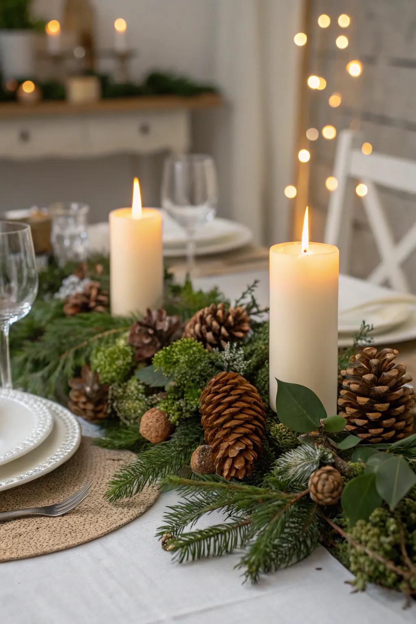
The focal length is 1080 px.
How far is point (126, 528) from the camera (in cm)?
94.8
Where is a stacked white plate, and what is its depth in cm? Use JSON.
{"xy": [178, 237], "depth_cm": 175.4}
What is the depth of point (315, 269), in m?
0.978
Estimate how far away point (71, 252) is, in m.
1.603
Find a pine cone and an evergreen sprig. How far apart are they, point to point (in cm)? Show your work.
Pine cone: at (232, 423), depth ≈ 96.1 cm
Evergreen sprig: at (157, 462), depth ≈ 99.4 cm
Offset in the image plane ≈ 8.0 cm
Depth offset = 99.4 − 96.1 = 3.3 cm
Straight-line distance = √(offset in the image plane² + depth offset²) = √(8.0² + 3.3²) = 8.7 cm
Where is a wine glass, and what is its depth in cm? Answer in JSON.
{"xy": [189, 195], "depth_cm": 157.9}
